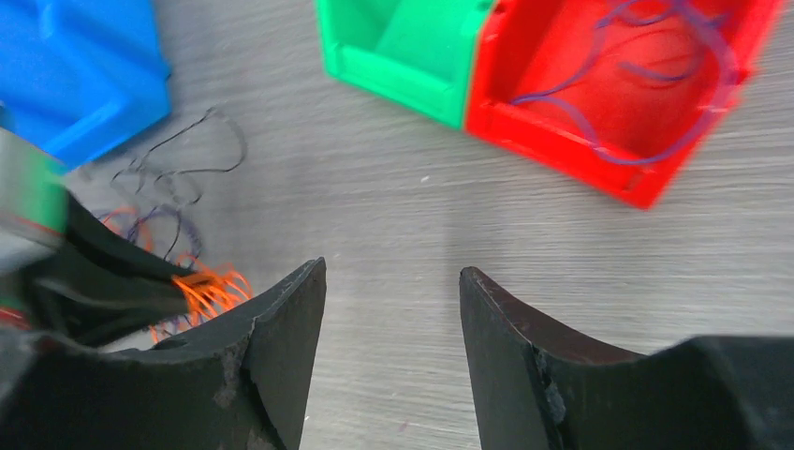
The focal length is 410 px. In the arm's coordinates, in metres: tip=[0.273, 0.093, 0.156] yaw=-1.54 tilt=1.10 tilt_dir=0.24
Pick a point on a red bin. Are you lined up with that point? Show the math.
Red bin: at (563, 140)
Going straight down, the gripper lands at: (472, 285)
Offset right in the picture ≈ 0.064 m
Offset up in the picture ≈ 0.079 m
Picture right, in the arm's axes = (cos(yaw), sin(yaw)) = (cos(-1.54), sin(-1.54)) = (0.031, -1.000)
Picture up, in the arm's axes = (-sin(yaw), cos(yaw)) = (1.000, 0.031)
Move = offset right · picture right + offset up · picture up = 0.064 · (0.031, -1.000) + 0.079 · (1.000, 0.031) = (0.081, -0.062) m
Target = tip + move = (0.273, 0.093) + (0.081, -0.062) = (0.354, 0.031) m
Distance to move = √(0.081² + (-0.062)²) = 0.102 m
Lined up (within 0.02 m)? 0.102 ≥ 0.02, so no
